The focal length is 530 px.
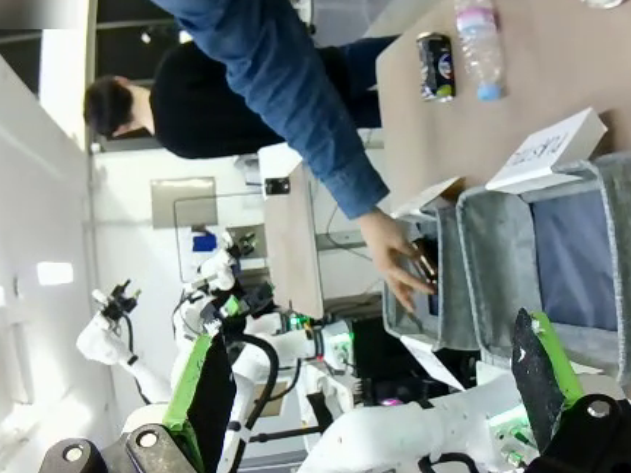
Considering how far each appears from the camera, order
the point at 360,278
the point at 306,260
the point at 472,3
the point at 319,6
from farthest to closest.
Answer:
the point at 319,6 → the point at 360,278 → the point at 306,260 → the point at 472,3

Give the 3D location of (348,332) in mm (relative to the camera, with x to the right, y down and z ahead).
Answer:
(119, 353, 1949)

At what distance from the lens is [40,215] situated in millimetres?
3670

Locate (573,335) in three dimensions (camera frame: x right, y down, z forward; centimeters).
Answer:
(31.4, 12.4, 59.6)

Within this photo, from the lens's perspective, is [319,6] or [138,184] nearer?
[319,6]

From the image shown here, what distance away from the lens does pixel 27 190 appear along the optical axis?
340.5 cm

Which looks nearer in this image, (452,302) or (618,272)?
(618,272)

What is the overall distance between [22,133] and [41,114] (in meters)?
0.534

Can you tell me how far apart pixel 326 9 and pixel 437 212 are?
4.178 meters

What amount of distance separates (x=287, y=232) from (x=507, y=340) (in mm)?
1577

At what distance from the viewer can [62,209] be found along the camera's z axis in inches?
167.53

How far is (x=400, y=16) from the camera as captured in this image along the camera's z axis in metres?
3.020

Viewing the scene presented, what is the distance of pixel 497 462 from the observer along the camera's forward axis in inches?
36.87

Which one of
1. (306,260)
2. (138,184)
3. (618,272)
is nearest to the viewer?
(618,272)

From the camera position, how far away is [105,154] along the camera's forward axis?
17.371 feet

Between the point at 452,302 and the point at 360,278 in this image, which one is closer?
the point at 452,302

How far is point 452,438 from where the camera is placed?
916mm

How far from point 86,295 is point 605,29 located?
4.888m

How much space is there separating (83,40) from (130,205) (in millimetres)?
1864

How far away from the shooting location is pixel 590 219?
1.837ft

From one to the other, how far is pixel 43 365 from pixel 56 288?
77.8 centimetres

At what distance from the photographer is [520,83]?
2.187 ft

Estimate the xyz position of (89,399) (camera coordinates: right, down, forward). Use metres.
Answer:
(-1.887, 1.364, 4.065)
